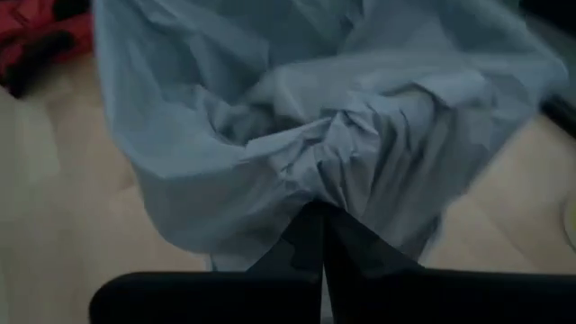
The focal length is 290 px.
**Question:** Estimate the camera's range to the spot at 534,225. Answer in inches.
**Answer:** 13.6 in or so.

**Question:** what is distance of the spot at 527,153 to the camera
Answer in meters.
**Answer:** It's 0.398 m away.

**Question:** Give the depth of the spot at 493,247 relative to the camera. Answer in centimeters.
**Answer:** Estimated at 33.5 cm.

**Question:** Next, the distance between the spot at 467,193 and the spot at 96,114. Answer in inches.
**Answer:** The distance is about 23.8 in.

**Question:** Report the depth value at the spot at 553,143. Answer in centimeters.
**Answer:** 40.1 cm, roughly.

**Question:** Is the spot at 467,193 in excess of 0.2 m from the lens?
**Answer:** Yes.

